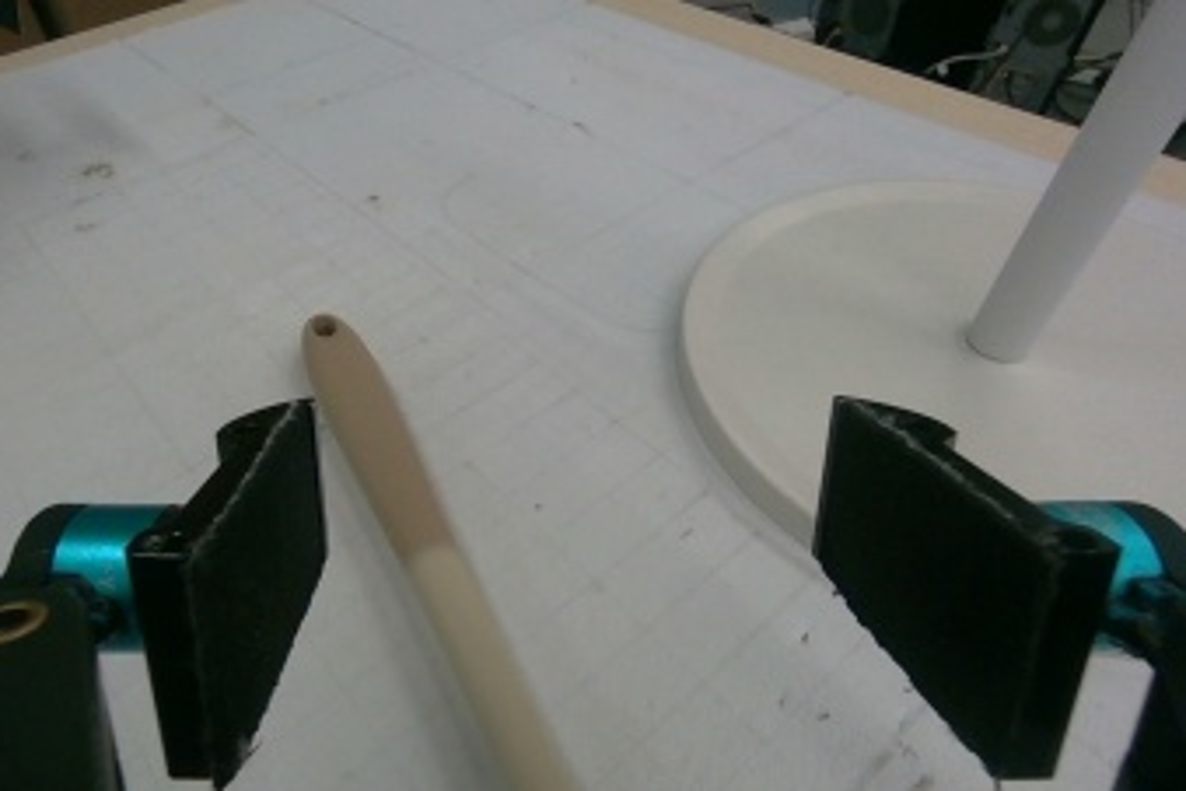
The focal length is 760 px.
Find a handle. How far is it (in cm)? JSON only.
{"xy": [407, 491], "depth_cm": 22.7}
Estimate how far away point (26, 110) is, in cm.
44.8
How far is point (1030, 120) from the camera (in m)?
0.378
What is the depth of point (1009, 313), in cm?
23.9
